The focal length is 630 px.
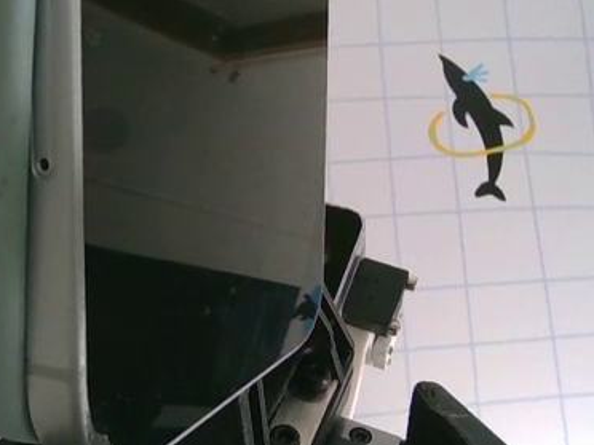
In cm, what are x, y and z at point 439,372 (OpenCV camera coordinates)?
(15.8, 16.7, 71.1)

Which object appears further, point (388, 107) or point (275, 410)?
point (388, 107)

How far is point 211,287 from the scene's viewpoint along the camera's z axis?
0.084 m

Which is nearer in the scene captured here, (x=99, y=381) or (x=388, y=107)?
(x=99, y=381)

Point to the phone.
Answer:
[200, 137]

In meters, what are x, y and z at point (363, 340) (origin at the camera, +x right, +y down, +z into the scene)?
(0.021, 0.038, 0.205)

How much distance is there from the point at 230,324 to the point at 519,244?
2.337ft

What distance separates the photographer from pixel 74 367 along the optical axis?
0.060 meters

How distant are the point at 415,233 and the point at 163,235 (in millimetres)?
676

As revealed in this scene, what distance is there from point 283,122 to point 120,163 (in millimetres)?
43

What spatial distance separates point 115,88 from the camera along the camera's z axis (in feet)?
0.207

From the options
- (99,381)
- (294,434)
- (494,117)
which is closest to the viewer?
(99,381)

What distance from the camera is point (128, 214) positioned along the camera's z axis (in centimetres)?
6.6

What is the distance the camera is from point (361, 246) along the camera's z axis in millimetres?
210

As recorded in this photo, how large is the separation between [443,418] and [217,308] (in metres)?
0.033

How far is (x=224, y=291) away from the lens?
0.088 m

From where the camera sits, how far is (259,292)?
99 mm

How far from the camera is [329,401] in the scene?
0.486ft
